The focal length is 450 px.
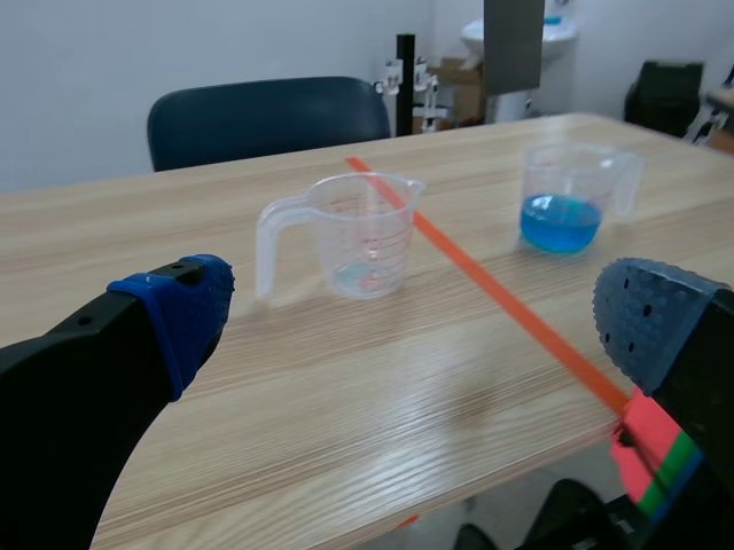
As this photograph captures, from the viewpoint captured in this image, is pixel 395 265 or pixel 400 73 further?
pixel 400 73

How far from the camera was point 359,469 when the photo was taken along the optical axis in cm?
25.9

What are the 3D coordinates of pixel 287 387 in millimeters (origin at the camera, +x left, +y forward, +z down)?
(58, 311, 72)

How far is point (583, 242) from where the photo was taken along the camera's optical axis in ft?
1.472

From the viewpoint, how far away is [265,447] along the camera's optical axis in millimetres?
272

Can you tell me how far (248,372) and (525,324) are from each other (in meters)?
0.219

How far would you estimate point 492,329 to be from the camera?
360mm

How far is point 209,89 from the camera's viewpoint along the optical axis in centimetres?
79.8

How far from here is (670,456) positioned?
0.234 metres

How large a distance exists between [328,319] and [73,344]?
0.308m

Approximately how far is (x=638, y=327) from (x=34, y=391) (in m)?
0.107

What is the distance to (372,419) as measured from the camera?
0.288 metres

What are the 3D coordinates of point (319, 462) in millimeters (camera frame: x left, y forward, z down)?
(30, 263, 105)

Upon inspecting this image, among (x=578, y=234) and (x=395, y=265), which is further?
(x=578, y=234)

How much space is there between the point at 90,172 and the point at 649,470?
1.672 metres

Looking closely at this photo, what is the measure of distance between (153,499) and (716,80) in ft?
9.566

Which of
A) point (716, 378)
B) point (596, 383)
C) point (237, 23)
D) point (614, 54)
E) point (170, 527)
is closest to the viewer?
point (716, 378)

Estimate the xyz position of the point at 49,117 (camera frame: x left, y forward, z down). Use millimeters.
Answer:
(930, 1291, -481)

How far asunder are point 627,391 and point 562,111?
2.721 metres

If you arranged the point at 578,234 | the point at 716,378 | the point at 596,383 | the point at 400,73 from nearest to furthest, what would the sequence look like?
the point at 716,378 < the point at 596,383 < the point at 578,234 < the point at 400,73

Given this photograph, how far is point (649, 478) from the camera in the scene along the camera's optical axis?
243mm

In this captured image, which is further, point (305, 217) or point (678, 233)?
point (678, 233)

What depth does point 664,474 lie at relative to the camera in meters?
0.235
